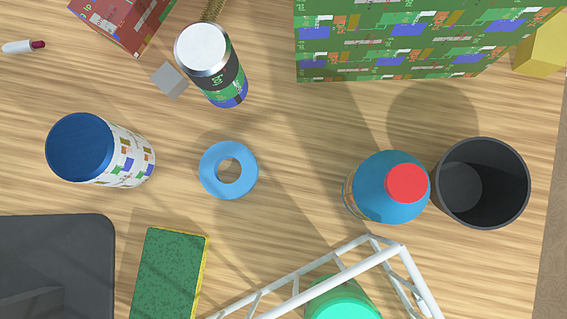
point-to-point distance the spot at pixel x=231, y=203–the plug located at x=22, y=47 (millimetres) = 320
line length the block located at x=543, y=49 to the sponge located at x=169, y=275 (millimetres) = 474
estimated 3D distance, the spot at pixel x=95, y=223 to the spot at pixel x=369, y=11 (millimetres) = 381
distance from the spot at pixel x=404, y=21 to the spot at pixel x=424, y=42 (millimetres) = 54
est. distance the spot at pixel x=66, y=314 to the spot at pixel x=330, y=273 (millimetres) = 304
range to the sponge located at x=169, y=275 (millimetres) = 472
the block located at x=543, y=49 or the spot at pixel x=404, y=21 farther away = block located at x=543, y=49
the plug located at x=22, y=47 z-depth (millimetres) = 528
